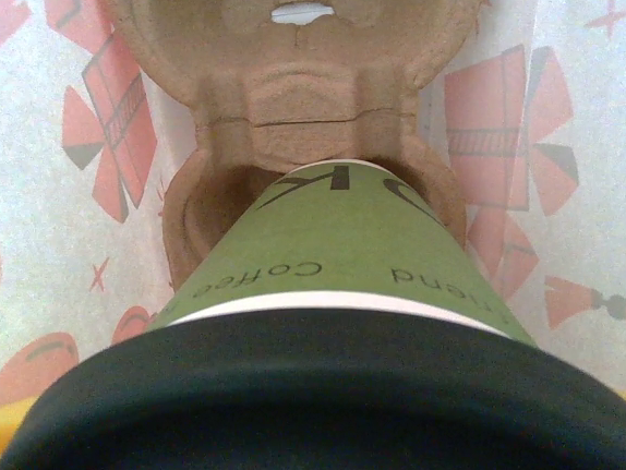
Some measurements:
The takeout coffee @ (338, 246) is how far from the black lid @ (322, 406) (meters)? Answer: Somewhere around 0.028 m.
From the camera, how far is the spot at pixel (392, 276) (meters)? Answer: I'd say 0.061 m.
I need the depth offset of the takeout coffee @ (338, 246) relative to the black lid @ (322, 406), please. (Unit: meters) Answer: About 0.022 m.
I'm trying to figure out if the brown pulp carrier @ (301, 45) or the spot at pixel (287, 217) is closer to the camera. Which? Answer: Should be the spot at pixel (287, 217).
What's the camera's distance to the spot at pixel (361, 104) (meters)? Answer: About 0.129 m from the camera.
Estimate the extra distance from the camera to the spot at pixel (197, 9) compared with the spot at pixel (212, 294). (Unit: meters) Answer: Around 0.060 m, I think.
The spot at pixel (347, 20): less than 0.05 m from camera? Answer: no
